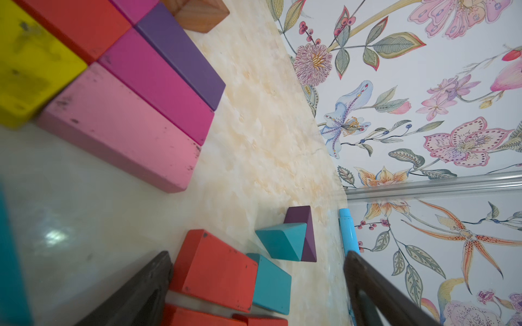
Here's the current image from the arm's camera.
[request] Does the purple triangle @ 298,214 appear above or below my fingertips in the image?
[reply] above
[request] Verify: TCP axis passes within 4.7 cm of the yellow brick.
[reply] nope
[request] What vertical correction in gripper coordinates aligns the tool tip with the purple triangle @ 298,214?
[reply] down 6.5 cm
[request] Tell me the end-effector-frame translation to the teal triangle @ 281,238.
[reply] right 2.0 cm, down 4.0 cm and forward 4.9 cm
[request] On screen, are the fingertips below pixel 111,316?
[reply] nope
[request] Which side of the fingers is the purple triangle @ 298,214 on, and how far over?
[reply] right 4.7 cm
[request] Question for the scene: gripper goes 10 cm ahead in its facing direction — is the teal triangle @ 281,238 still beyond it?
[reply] nope
